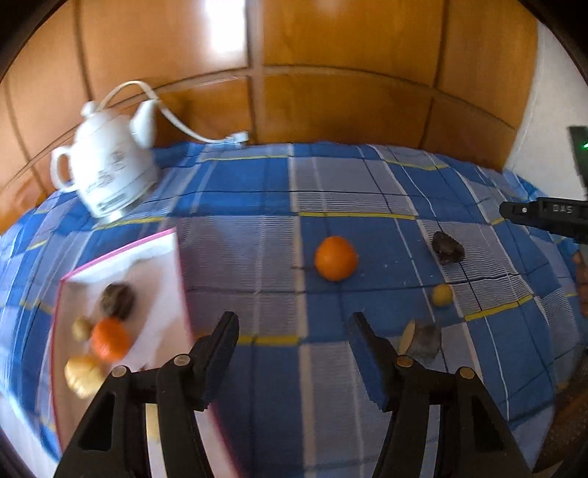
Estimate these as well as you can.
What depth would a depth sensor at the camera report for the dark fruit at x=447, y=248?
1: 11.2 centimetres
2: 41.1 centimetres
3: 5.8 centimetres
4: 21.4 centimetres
4
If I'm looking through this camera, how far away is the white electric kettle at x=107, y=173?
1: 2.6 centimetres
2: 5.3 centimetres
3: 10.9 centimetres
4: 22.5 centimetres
4
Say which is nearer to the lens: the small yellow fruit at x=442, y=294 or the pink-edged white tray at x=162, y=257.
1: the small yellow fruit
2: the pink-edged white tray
1
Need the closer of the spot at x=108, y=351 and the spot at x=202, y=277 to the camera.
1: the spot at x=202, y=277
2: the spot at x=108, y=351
2
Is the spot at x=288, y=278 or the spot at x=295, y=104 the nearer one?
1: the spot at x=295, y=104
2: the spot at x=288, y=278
2
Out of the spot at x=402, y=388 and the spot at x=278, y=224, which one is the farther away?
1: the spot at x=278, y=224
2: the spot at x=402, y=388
1
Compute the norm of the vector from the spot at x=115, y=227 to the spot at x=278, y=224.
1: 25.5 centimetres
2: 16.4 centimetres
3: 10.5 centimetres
1
